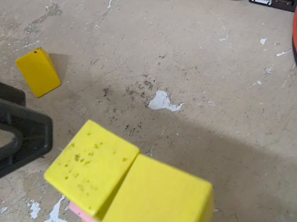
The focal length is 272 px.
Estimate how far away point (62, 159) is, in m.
0.110
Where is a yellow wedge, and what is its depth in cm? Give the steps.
Position in the image: (38, 71)
Edge pixels: (25, 80), (53, 65)
Size in the image = sqrt((53 - 25)**2 + (80 - 65)**2) = 32 px
Physical size ~ 3.1 cm
Depth = focal length * physical size / size in the image = 272 * 3.1 / 32 = 26.4 cm
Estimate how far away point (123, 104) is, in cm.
25.5
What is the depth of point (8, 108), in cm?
10.4
